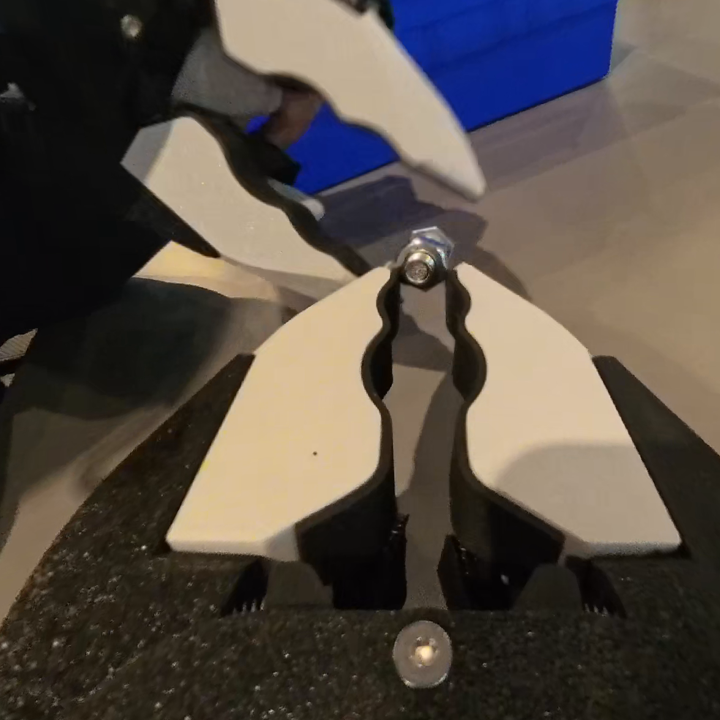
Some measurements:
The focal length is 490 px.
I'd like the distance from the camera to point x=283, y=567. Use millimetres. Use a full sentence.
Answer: Looking through the camera, point x=283, y=567 is about 64 millimetres away.
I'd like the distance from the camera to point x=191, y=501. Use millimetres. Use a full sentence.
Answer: Looking through the camera, point x=191, y=501 is about 73 millimetres away.
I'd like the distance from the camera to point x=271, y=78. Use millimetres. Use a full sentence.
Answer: Looking through the camera, point x=271, y=78 is about 133 millimetres away.
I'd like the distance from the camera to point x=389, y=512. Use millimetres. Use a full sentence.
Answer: Looking through the camera, point x=389, y=512 is about 79 millimetres away.
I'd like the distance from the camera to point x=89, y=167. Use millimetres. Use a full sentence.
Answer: Looking through the camera, point x=89, y=167 is about 158 millimetres away.
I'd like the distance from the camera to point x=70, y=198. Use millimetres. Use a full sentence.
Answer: Looking through the camera, point x=70, y=198 is about 246 millimetres away.
